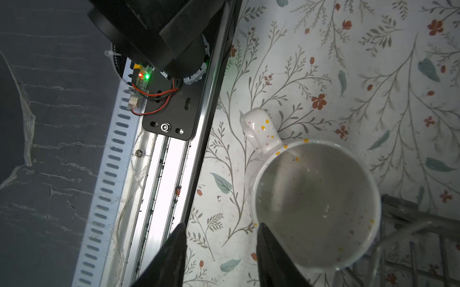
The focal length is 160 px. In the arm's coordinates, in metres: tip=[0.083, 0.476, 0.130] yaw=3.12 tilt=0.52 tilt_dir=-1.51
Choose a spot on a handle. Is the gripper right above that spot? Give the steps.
Handle: pixel (259, 129)
Spot straight below the gripper: (224, 185)
Error right in the image ≈ 0.030 m
Error up in the image ≈ 0.059 m
Image right, in the arm's axes = (cos(yaw), sin(yaw)) = (cos(3.12), sin(3.12)) = (-1.000, 0.022)
Image up, in the arm's axes = (-sin(yaw), cos(yaw)) = (-0.022, -1.000)
Move = error right * image right + error up * image up = 0.030 * (-1.000, 0.022) + 0.059 * (-0.022, -1.000) = (-0.031, -0.058) m
New position = tip + move = (0.083, 0.476) + (-0.031, -0.058) = (0.052, 0.418) m
Distance to move = sqrt((-0.031)^2 + (-0.058)^2) = 0.066 m
Lined up (within 0.02 m)? 0.066 >= 0.02, so no
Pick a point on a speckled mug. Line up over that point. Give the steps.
Speckled mug: pixel (293, 193)
Spot straight below the gripper: (224, 185)
Error right in the image ≈ 0.085 m
Error up in the image ≈ -0.008 m
Image right, in the arm's axes = (cos(yaw), sin(yaw)) = (cos(3.12), sin(3.12)) = (-1.000, 0.022)
Image up, in the arm's axes = (-sin(yaw), cos(yaw)) = (-0.022, -1.000)
Move = error right * image right + error up * image up = 0.085 * (-1.000, 0.022) + (-0.008) * (-0.022, -1.000) = (-0.085, 0.010) m
New position = tip + move = (0.083, 0.476) + (-0.085, 0.010) = (-0.002, 0.486) m
Distance to move = sqrt((-0.085)^2 + 0.010^2) = 0.086 m
Lined up before moving (within 0.02 m)? 0.086 >= 0.02, so no
